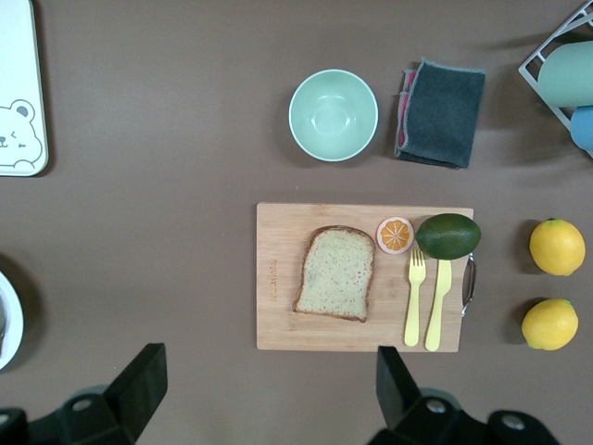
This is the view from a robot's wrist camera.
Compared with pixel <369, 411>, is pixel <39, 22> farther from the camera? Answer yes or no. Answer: no
